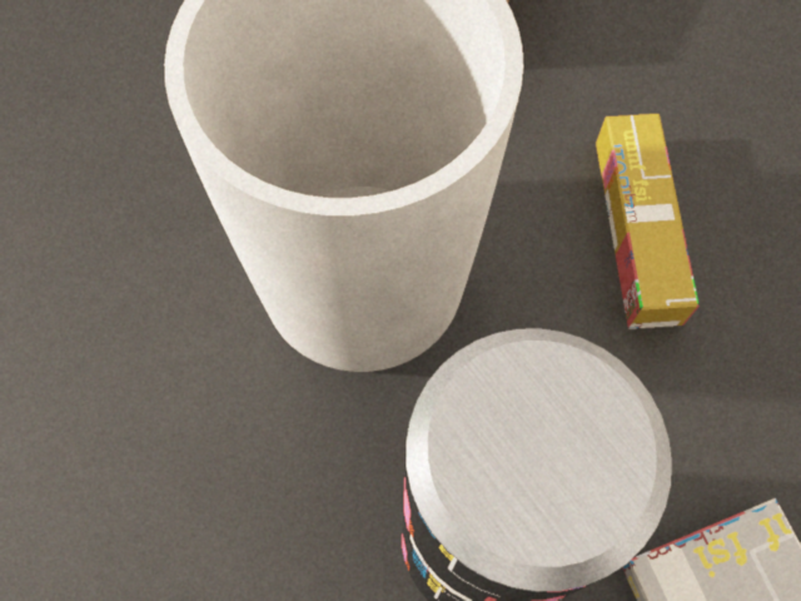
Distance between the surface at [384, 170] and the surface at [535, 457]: 18 centimetres
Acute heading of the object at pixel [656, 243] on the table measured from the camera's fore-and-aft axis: 5°
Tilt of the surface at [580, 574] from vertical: 45°
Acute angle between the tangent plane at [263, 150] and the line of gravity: 3°
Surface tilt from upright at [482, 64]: 2°
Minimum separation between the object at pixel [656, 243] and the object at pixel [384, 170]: 6 centimetres
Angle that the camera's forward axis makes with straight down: 22°
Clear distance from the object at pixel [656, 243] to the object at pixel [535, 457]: 7 centimetres
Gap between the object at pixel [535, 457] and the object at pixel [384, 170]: 3 centimetres
